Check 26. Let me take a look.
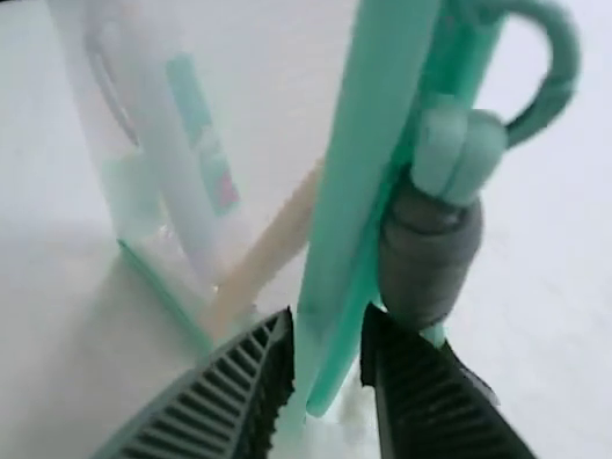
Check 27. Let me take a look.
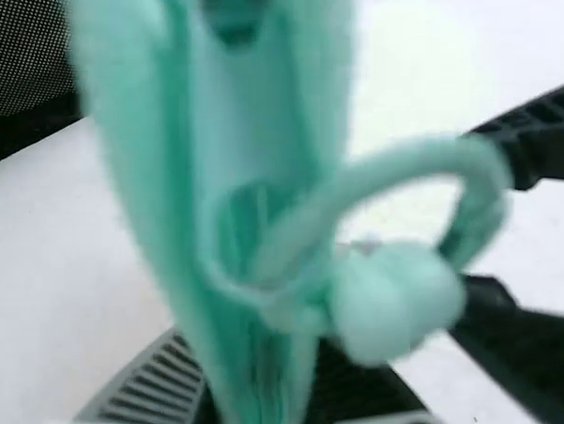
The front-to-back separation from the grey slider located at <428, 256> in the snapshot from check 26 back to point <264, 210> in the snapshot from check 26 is 15 cm.
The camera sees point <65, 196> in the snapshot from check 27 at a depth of 28 cm.
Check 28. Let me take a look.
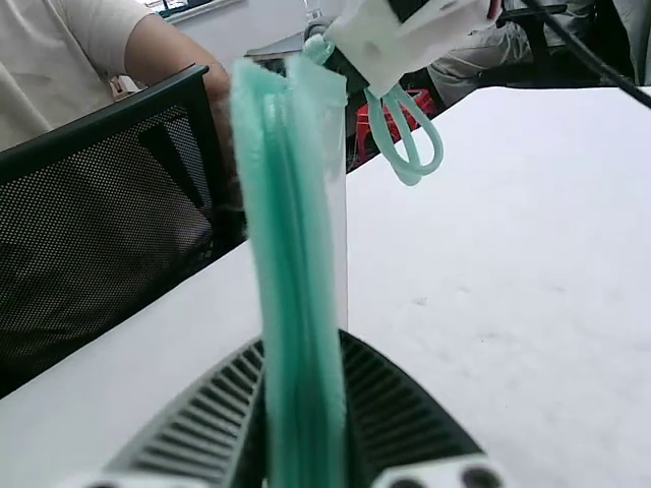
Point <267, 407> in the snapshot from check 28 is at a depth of 10 cm.
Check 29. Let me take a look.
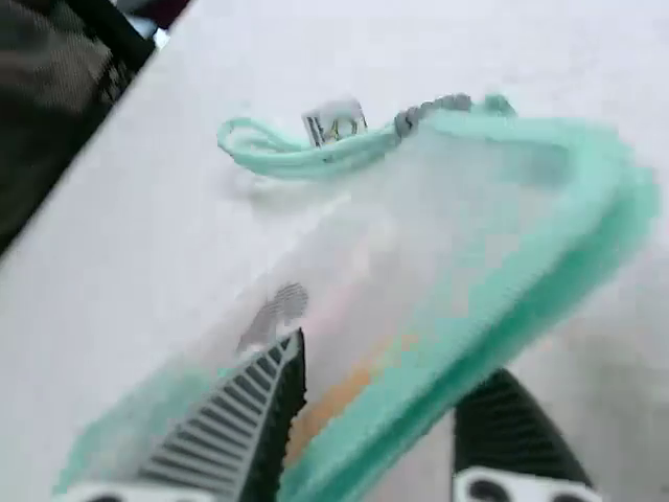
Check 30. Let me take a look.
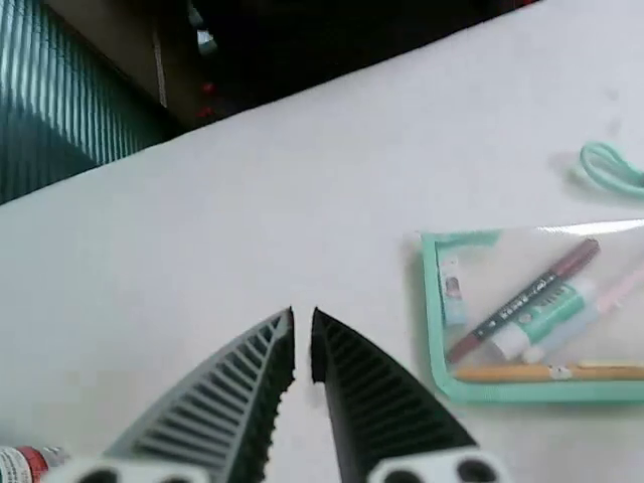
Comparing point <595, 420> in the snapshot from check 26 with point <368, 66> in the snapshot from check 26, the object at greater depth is point <595, 420> in the snapshot from check 26.
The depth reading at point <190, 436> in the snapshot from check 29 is 9 cm.
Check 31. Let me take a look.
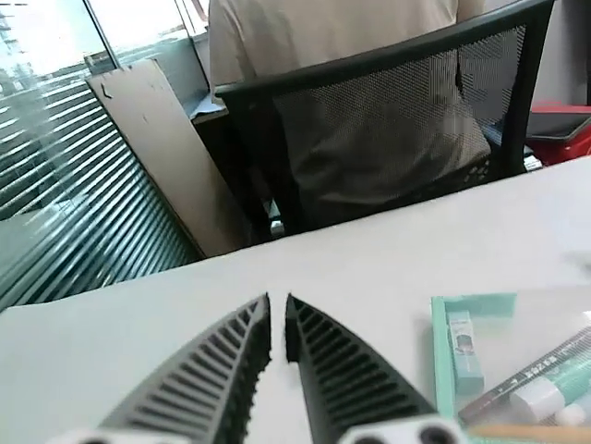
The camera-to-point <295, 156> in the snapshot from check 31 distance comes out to 73 cm.
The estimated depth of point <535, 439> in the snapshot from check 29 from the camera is 9 cm.
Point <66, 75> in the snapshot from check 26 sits 26 cm from the camera.
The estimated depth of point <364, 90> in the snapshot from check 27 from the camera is 30 cm.
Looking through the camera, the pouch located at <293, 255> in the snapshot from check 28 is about 10 cm away.
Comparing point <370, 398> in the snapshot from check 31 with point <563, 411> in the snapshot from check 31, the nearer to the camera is point <370, 398> in the snapshot from check 31.
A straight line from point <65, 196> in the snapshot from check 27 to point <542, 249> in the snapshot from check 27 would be 28 cm long.
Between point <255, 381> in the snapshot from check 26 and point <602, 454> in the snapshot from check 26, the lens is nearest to point <255, 381> in the snapshot from check 26.
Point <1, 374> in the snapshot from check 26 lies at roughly 19 cm from the camera.
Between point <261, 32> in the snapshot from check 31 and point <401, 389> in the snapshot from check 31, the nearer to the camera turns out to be point <401, 389> in the snapshot from check 31.
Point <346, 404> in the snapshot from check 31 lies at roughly 9 cm from the camera.
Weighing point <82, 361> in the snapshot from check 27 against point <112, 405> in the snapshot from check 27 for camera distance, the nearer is point <112, 405> in the snapshot from check 27.
